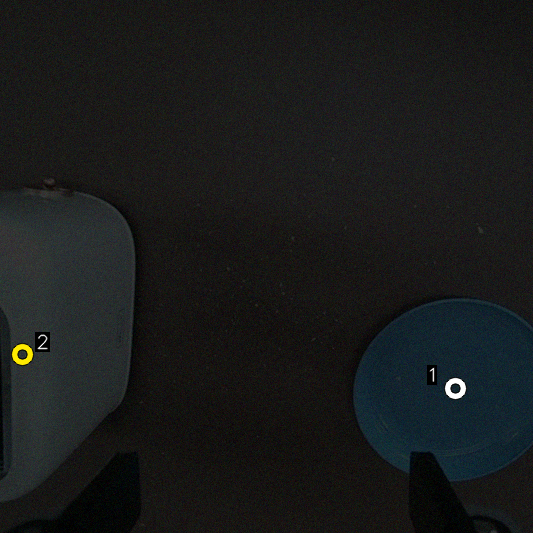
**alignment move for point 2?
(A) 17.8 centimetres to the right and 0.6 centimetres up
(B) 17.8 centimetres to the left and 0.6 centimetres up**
(B)

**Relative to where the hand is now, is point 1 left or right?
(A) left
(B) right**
(B)

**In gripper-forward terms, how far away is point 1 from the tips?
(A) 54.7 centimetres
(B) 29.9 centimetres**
(B)

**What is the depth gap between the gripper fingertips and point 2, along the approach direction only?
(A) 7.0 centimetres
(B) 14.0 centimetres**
(B)

